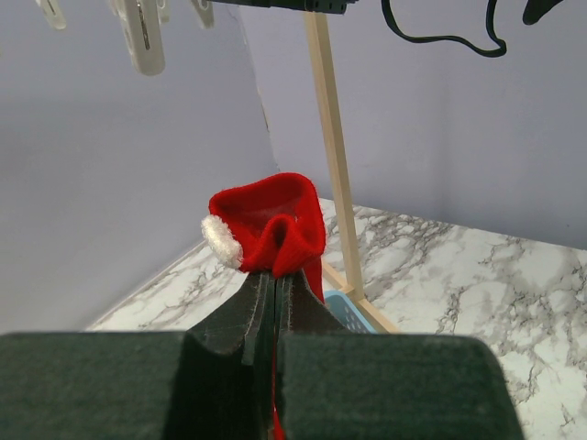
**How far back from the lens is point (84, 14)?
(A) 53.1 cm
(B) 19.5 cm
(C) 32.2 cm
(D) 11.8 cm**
(A) 53.1 cm

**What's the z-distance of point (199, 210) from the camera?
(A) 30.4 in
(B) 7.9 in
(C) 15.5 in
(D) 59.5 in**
(A) 30.4 in

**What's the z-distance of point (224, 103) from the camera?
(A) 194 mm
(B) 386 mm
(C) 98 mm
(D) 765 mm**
(D) 765 mm

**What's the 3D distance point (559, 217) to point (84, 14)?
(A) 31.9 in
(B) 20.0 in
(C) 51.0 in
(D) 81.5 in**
(A) 31.9 in

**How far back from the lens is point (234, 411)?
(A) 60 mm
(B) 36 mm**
(A) 60 mm

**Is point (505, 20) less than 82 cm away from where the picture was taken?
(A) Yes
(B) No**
(A) Yes

